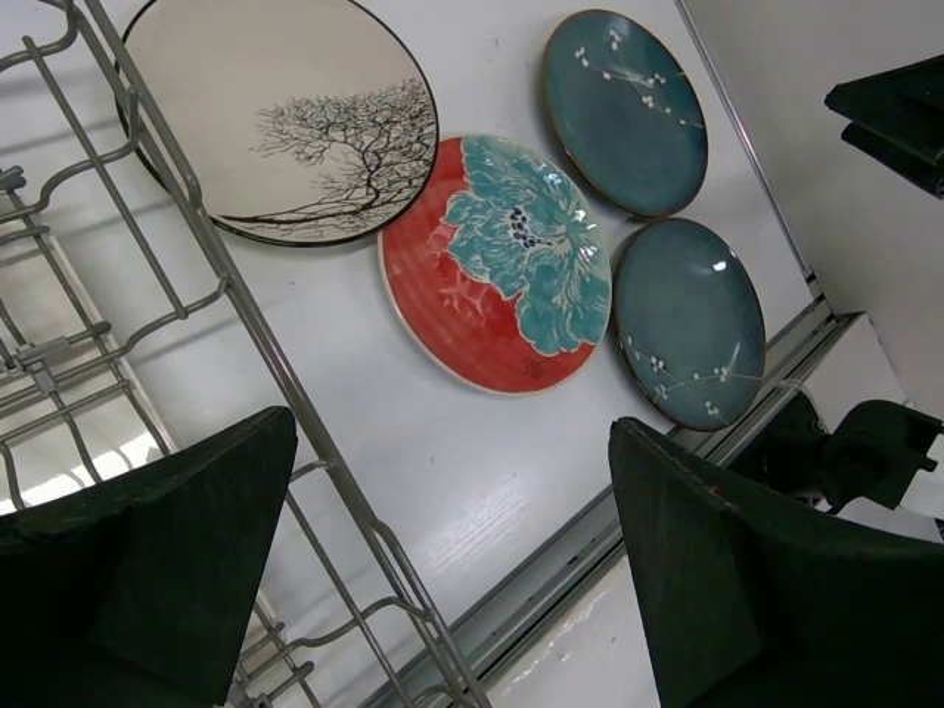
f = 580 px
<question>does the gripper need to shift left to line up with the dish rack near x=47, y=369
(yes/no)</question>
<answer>Yes.</answer>
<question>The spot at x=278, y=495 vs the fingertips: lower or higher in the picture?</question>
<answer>Lower.</answer>
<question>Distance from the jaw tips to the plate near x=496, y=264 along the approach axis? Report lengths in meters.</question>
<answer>0.283 meters.</answer>
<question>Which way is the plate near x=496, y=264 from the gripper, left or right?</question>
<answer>Right.</answer>
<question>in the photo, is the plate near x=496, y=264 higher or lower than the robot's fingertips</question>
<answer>Higher.</answer>
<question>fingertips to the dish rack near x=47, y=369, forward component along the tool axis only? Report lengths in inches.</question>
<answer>3.8 inches.</answer>
